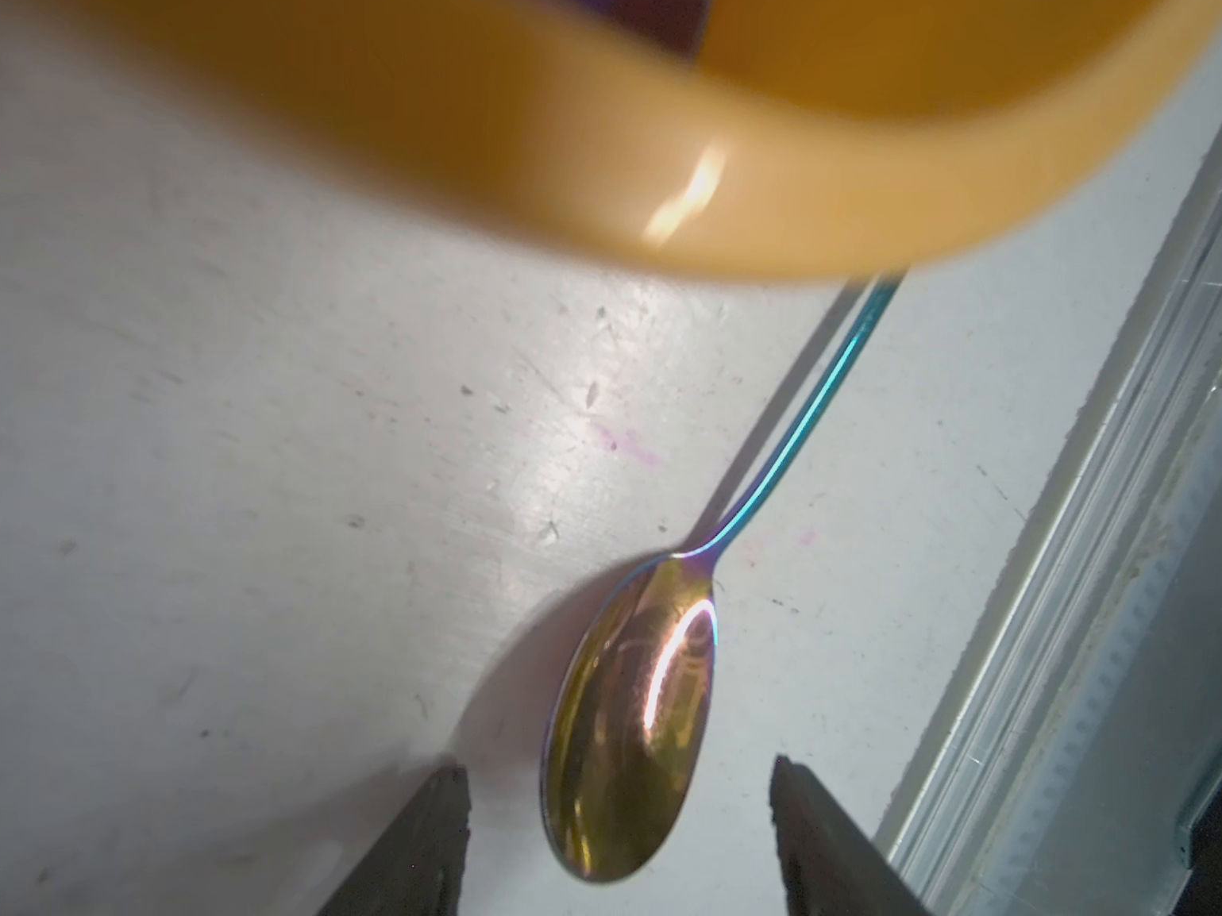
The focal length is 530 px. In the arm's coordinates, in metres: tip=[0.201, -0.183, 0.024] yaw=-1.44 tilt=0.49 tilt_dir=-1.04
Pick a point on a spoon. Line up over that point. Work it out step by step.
Spoon: at (639, 698)
Going straight down, the gripper lands at: (596, 779)
Offset right in the picture ≈ 0.009 m
Offset up in the picture ≈ 0.013 m
Picture right, in the arm's axes = (cos(yaw), sin(yaw)) = (cos(-1.44), sin(-1.44)) = (0.130, -0.991)
Picture up, in the arm's axes = (-sin(yaw), cos(yaw)) = (0.991, 0.130)
Move = offset right · picture right + offset up · picture up = 0.009 · (0.130, -0.991) + 0.013 · (0.991, 0.130) = (0.014, -0.007) m
New position = tip + move = (0.201, -0.183) + (0.014, -0.007) = (0.215, -0.190) m
Length of the move = √(0.014² + (-0.007)²) = 0.016 m
Already lined up (within 0.02 m)? 0.016 < 0.02, so yes
